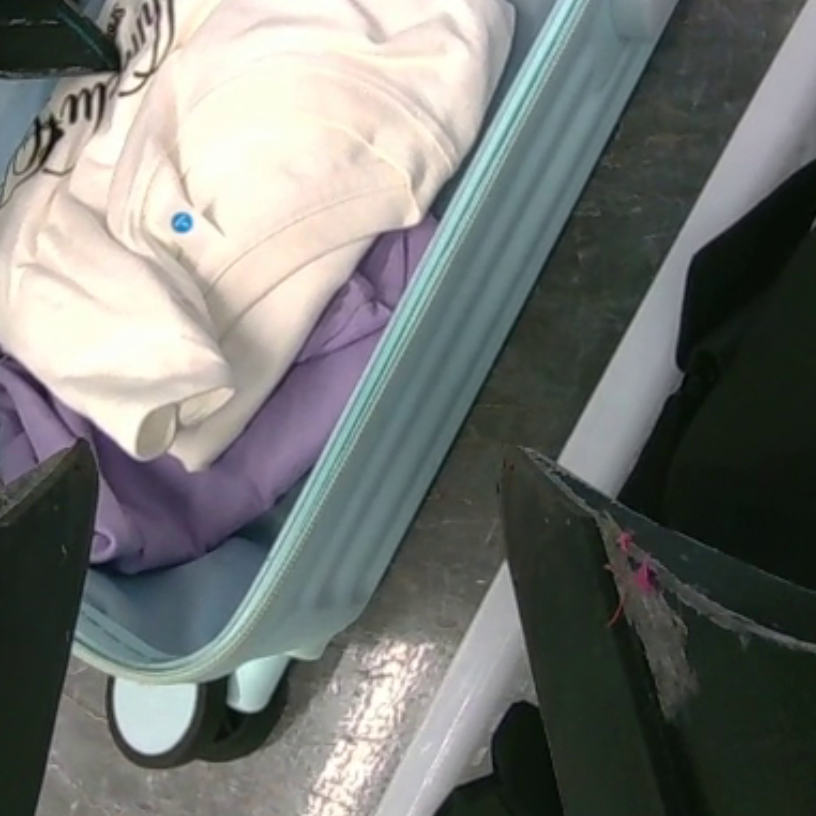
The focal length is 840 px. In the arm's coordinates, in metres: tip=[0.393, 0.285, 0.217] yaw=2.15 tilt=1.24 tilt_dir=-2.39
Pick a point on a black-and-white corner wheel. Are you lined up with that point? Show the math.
Black-and-white corner wheel: pixel (176, 724)
Going straight down, the gripper lands at: (531, 559)
Offset right in the image: about -0.127 m
Offset up in the image: about -0.058 m
Image right, in the arm's axes = (cos(yaw), sin(yaw)) = (cos(2.15), sin(2.15)) = (-0.547, 0.837)
Image up, in the arm's axes = (-sin(yaw), cos(yaw)) = (-0.837, -0.547)
Move = offset right * image right + offset up * image up = -0.127 * (-0.547, 0.837) + (-0.058) * (-0.837, -0.547) = (0.118, -0.075) m
New position = tip + move = (0.393, 0.285) + (0.118, -0.075) = (0.511, 0.210) m
Length of the move = sqrt(0.118^2 + (-0.075)^2) = 0.140 m
Lined up (within 0.02 m)? 0.140 >= 0.02, so no
